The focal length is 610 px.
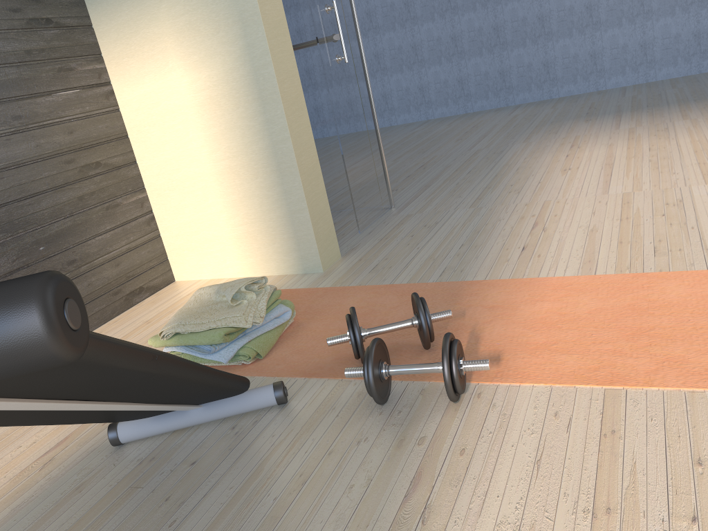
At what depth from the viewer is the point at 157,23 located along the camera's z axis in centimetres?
266

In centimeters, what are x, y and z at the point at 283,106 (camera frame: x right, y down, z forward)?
(-29, -67, 257)

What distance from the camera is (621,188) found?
305cm

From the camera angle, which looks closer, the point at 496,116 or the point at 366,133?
the point at 366,133

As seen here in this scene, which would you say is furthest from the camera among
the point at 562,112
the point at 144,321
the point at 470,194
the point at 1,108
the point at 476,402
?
the point at 562,112

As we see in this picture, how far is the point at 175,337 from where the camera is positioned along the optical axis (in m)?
2.06

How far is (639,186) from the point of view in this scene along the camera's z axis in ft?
9.90

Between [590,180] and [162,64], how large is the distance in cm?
225

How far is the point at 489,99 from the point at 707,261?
5676 mm

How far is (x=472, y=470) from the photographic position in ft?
4.27

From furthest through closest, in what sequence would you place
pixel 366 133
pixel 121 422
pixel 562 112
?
pixel 562 112 > pixel 366 133 > pixel 121 422

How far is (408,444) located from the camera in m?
1.43

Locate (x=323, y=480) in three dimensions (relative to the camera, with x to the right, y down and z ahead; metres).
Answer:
(-0.07, 0.48, 1.38)

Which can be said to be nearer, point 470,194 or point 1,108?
point 1,108

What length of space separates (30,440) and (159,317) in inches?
34.9

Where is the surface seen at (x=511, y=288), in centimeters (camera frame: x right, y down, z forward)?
(55, 8, 216)

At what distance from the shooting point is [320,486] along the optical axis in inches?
53.6

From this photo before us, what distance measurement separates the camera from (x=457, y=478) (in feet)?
4.23

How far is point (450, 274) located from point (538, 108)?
15.5ft

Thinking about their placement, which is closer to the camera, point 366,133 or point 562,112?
point 366,133

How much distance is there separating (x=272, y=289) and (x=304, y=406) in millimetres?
622

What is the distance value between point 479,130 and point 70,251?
4.29 m

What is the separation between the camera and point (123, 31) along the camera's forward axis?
9.00 ft
